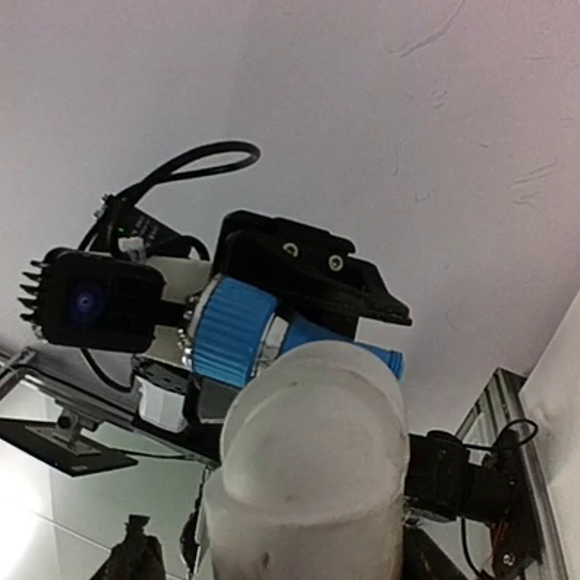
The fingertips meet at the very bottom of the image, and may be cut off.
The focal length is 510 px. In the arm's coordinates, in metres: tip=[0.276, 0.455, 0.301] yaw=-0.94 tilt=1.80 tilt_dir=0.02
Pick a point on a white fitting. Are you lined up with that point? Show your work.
White fitting: pixel (303, 498)
Going straight down, the gripper lands: right of the picture
Gap right in the picture: about 0.016 m (measured parallel to the ground, though from here the point appears left of the landing spot)
Gap up in the picture: about -0.023 m
Picture right, in the arm's axes = (cos(yaw), sin(yaw)) = (cos(-0.94), sin(-0.94)) = (0.590, -0.808)
Picture up, in the arm's axes = (-sin(yaw), cos(yaw)) = (0.808, 0.590)
Move = gap right * picture right + gap up * picture up = 0.016 * (0.590, -0.808) + (-0.023) * (0.808, 0.590) = (-0.009, -0.026) m
New position = tip + move = (0.276, 0.455) + (-0.009, -0.026) = (0.267, 0.429) m
Distance to move = sqrt((-0.009)^2 + (-0.026)^2) = 0.028 m
Lined up (within 0.02 m)? 0.028 >= 0.02, so no
